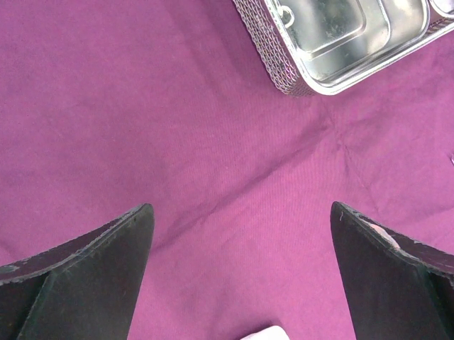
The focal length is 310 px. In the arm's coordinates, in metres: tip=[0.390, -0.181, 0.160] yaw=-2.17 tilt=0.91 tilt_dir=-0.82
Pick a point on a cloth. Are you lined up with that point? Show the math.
Cloth: at (115, 109)
Where the gripper would land if it went straight down: (201, 190)
Offset right in the image ≈ -0.075 m
Offset up in the image ≈ 0.072 m
Image right, in the arm's axes = (cos(yaw), sin(yaw)) = (cos(-2.17), sin(-2.17)) = (-0.564, -0.826)
Image up, in the arm's axes = (-sin(yaw), cos(yaw)) = (0.826, -0.564)
Move = offset right × image right + offset up × image up = -0.075 × (-0.564, -0.826) + 0.072 × (0.826, -0.564) = (0.102, 0.021) m
Target = tip + move = (0.390, -0.181) + (0.102, 0.021) = (0.492, -0.160) m
Length of the move = √(0.102² + 0.021²) = 0.104 m
Lined up (within 0.02 m)? 0.104 ≥ 0.02, so no
